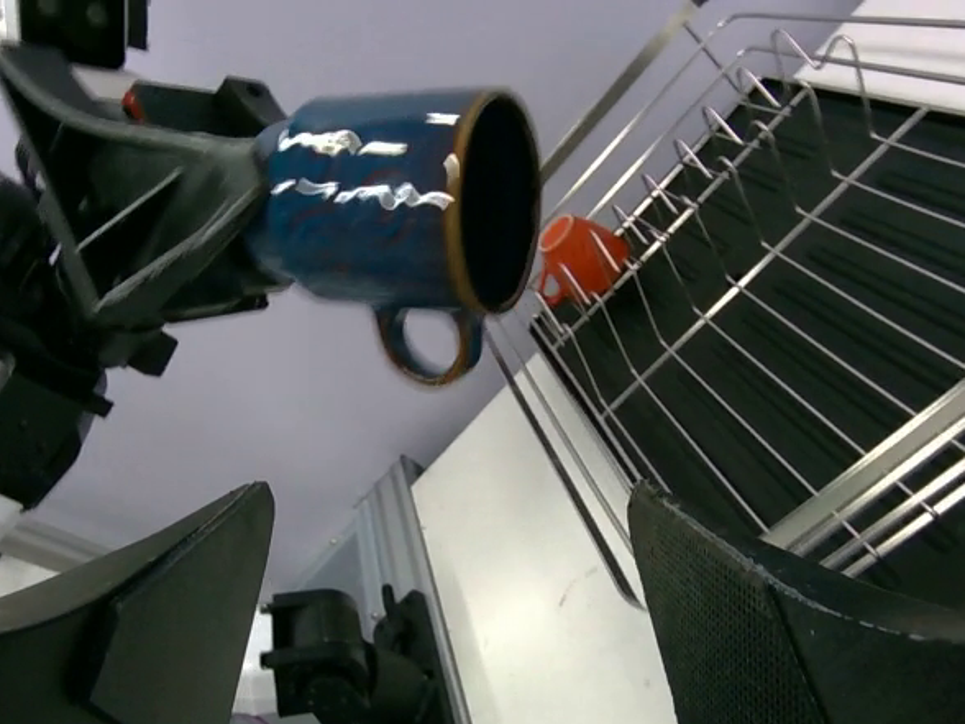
### If the blue mug were picked up and set down right beside the orange cup, would it have moved mostly toward the camera or away from the camera?
A. toward the camera
B. away from the camera
B

### Suppose the orange cup is moved to where the blue mug now sits. Which way does it go in the image, left or right?
A. left
B. right
A

### Suppose the orange cup gets packed so it sits right over the blue mug. In the photo, does the orange cup move right or left?
A. right
B. left
B

### If the camera were focused on the orange cup, would switching to the blue mug mean focusing farther away?
A. yes
B. no
B

